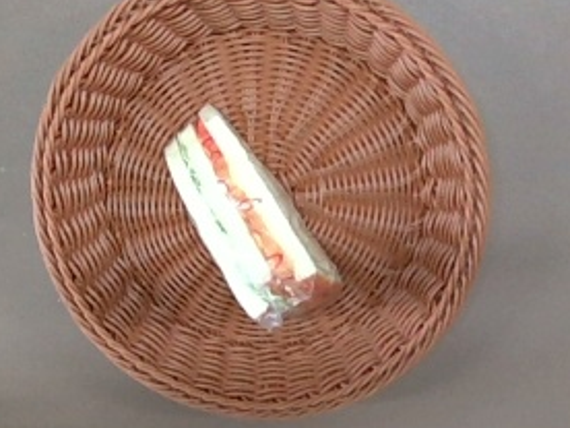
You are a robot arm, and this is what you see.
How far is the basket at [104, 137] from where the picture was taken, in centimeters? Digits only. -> 55.6
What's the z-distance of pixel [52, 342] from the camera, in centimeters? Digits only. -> 60.1
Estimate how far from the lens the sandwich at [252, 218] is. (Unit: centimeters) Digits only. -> 48.2
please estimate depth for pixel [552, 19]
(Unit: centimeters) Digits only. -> 54.5
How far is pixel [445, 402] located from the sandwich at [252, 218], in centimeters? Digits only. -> 22.3
